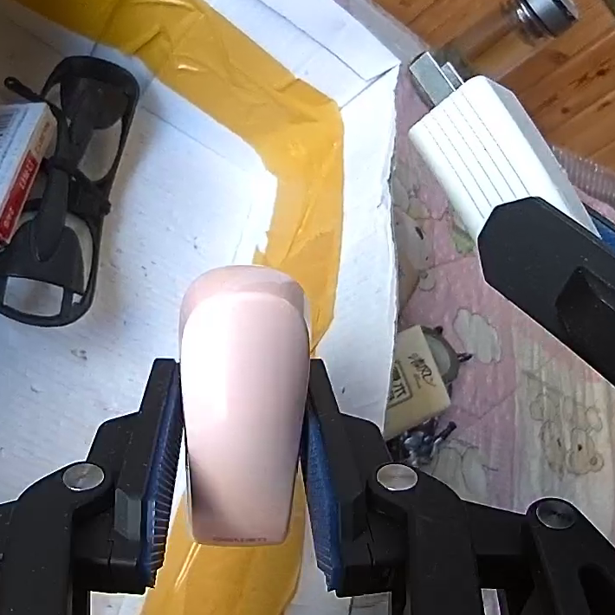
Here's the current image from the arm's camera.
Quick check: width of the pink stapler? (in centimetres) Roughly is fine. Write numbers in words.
Two centimetres
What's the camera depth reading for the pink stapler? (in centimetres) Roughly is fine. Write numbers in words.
Nine centimetres
